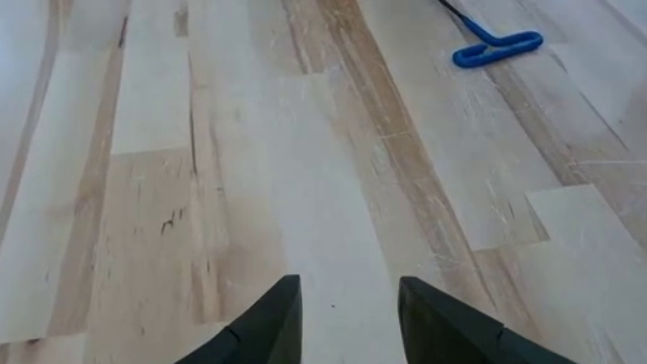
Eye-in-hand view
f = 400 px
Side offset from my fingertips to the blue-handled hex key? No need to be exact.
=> 14 centimeters to the right
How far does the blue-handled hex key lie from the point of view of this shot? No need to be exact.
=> around 30 centimeters
